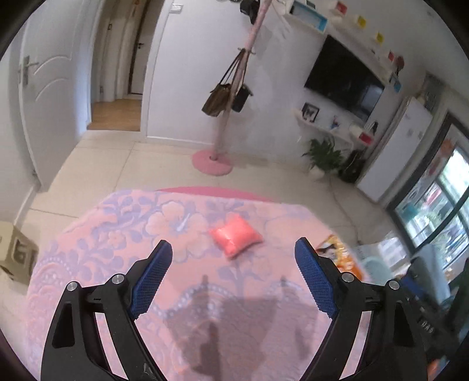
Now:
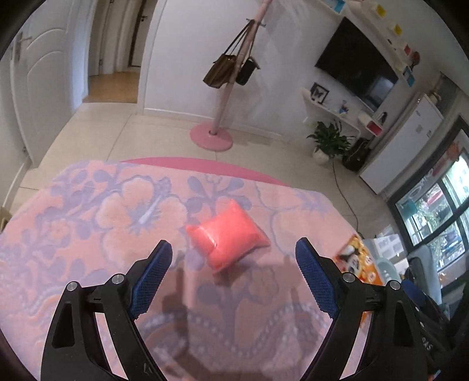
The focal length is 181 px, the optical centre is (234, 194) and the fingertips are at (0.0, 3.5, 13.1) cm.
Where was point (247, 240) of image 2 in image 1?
[248, 237]
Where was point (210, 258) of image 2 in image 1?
[226, 249]
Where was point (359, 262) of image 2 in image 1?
[337, 255]
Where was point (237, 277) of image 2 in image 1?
[243, 262]
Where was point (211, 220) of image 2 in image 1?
[224, 226]
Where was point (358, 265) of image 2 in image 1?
[335, 257]
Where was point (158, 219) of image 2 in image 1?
[189, 227]
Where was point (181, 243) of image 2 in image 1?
[205, 241]
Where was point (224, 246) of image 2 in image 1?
[233, 240]
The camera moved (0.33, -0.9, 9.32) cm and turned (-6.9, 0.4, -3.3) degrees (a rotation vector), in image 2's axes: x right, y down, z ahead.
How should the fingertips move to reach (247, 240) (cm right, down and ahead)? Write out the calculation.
In image 1: (248, 237)
Lens distortion: small
Without the rotation = (248, 237) rotated by (6.9, -0.4, 3.3) degrees = (245, 215)
Disparity in y = 215 - 240 = -25 px
Pixels from centre = 215 - 194 = 21 px
Depth = (focal length * move down - pixels from centre * move ahead) / disparity = (181 * (-0.9) - 21 * 9.32) / (-25) = (-162.9 - 195.72) / (-25) = -358.62 / (-25) = 14.3 cm
Right of the camera ~ 1.1 cm
Down from the camera ~ 3.8 cm
From the fingertips = (right, down, depth) - fingertips = (1.1, 3.8, 14.3) - (0.0, 3.5, 13.1) = (1.1, 0.3, 1.2) cm
If I closed now, would that point be between the fingertips? maybe
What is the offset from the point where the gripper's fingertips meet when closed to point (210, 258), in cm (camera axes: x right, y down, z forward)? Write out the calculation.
In image 1: (226, 249)
Lens distortion: small
Without the rotation = (226, 249) rotated by (6.9, -0.4, 3.3) degrees = (223, 225)
Disparity in y = 225 - 258 = -33 px
Pixels from centre = 225 - 194 = 31 px
Depth = (focal length * move down - pixels from centre * move ahead) / disparity = (181 * (-0.9) - 31 * 9.32) / (-33) = (-162.9 - 288.92) / (-33) = -451.82 / (-33) = 13.7 cm
Right of the camera ~ -1.8 cm
Down from the camera ~ 5.1 cm
From the fingertips = (right, down, depth) - fingertips = (-1.8, 5.1, 13.7) - (0.0, 3.5, 13.1) = (-1.8, 1.6, 0.6) cm
If I closed now, would that point be between the fingertips? maybe
